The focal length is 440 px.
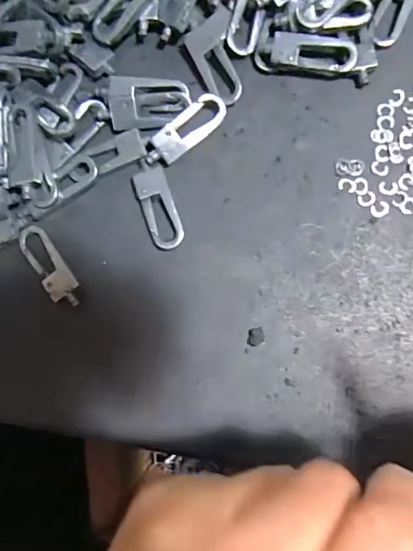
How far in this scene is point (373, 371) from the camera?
0.649ft

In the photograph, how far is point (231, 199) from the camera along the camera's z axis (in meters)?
0.209

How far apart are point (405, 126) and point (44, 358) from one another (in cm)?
20.3

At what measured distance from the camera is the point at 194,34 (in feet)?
0.690

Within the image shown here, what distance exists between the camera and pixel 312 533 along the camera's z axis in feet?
0.365

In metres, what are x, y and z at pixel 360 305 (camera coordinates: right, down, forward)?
(0.070, 0.014, 0.200)

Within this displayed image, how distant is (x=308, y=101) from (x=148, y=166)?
0.082m

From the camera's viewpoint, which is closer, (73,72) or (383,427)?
(383,427)

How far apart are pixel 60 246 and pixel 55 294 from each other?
0.023m

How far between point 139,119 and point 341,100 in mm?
96

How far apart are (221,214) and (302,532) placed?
0.445ft

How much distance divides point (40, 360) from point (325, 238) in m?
0.148

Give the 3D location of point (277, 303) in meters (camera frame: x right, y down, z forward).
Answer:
(0.032, 0.013, 0.203)

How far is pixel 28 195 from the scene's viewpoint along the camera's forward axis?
0.203 m

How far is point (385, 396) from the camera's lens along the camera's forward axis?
0.196m

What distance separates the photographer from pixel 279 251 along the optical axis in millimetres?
206

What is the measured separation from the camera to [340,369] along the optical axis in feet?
0.650

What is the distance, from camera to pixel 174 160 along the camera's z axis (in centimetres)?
20.8

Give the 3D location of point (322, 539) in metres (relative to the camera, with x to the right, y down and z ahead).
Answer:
(0.029, 0.066, 0.110)
